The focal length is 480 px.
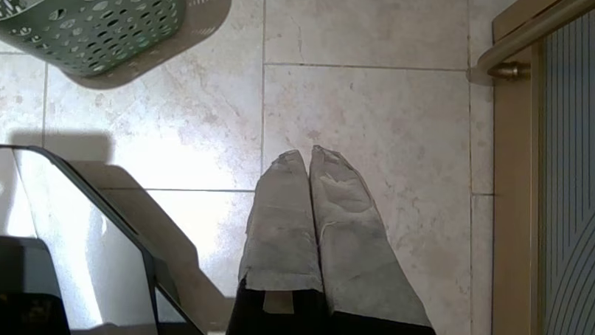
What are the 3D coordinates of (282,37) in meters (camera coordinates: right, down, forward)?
(-0.026, -0.203, 0.745)

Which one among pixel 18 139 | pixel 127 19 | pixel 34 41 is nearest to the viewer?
pixel 34 41

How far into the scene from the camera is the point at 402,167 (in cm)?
75.5

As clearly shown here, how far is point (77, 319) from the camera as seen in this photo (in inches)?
18.07

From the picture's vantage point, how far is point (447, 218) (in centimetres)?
76.0

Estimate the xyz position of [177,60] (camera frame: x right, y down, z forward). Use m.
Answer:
(-0.188, -0.164, 0.724)

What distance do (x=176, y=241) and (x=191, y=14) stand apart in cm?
35.2

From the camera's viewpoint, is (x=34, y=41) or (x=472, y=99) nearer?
(x=34, y=41)

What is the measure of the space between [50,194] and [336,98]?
1.458ft

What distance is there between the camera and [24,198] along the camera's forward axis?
1.480 feet

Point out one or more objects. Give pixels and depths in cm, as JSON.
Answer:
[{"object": "basket", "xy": [89, 4], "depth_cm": 46.5}]

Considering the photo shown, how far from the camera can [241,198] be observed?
0.724m

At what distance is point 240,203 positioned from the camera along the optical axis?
28.47 inches

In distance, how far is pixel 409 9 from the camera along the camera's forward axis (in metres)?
0.772

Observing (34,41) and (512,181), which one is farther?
(512,181)

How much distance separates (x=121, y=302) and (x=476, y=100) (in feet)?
1.994

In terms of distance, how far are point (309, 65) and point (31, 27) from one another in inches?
16.14

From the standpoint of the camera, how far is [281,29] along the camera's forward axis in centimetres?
74.6
